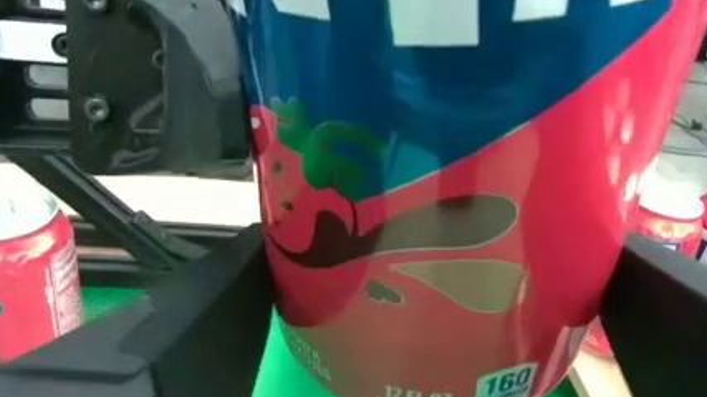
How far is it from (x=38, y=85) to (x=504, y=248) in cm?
12.7

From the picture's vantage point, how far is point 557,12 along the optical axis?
5.4 centimetres

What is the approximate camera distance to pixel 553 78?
58mm

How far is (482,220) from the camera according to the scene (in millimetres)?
69

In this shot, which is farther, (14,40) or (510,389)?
(14,40)

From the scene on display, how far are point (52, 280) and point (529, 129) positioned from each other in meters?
0.328

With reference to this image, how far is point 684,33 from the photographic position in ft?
0.199

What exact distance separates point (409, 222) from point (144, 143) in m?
0.080

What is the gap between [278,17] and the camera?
0.205ft

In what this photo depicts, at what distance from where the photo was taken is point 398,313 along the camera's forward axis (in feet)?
0.262

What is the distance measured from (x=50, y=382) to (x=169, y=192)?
1.835 feet

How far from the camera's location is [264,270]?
0.095m

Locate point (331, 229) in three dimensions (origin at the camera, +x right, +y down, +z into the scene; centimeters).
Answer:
(-0.3, 0.4, 7.6)

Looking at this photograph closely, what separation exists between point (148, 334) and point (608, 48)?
0.062 metres

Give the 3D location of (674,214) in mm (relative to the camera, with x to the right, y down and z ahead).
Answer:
(200, 10, 320)

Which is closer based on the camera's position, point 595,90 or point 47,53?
point 595,90

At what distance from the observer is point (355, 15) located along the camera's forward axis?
0.058 meters

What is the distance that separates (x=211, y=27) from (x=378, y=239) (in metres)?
0.050

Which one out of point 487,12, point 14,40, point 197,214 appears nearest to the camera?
point 487,12

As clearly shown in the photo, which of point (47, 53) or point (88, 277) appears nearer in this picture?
point (47, 53)

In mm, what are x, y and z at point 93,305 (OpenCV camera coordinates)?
(-196, 80, 429)

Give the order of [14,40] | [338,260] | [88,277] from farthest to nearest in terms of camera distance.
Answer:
[88,277] > [14,40] > [338,260]

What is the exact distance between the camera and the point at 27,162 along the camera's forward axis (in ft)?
1.270
